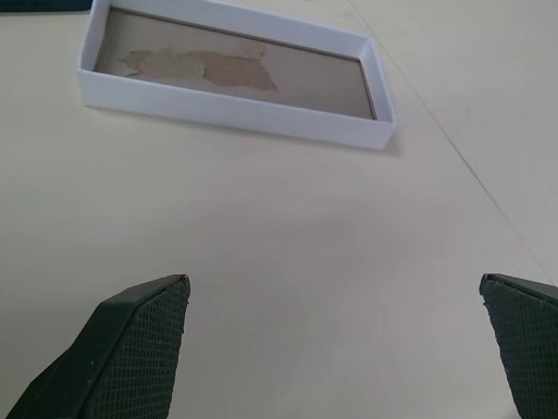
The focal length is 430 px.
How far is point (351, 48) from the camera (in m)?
0.298
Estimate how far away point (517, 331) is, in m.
0.086
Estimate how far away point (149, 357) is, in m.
0.075
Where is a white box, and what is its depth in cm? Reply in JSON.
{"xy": [126, 94], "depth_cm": 21.3}
